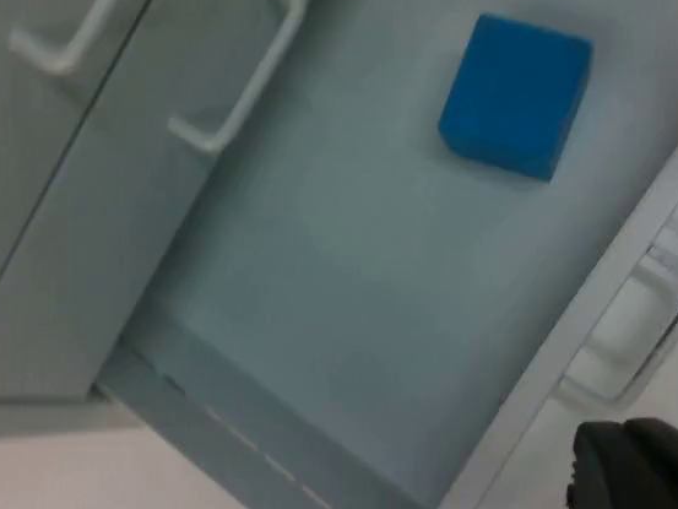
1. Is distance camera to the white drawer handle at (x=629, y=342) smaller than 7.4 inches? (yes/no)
no
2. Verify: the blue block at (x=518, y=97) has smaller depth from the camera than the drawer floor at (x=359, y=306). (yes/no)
yes
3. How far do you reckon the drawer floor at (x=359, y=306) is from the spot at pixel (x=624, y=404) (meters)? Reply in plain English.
Straight-line distance, the drawer floor at (x=359, y=306) to the spot at pixel (x=624, y=404): 0.133 meters.
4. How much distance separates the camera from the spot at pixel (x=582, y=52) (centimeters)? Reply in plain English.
Relative to the camera, the spot at pixel (x=582, y=52) sits at a depth of 32.0 centimeters.
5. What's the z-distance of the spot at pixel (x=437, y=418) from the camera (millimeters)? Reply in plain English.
The spot at pixel (x=437, y=418) appears at a camera distance of 359 millimeters.
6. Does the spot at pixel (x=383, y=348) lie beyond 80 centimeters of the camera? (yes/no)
no
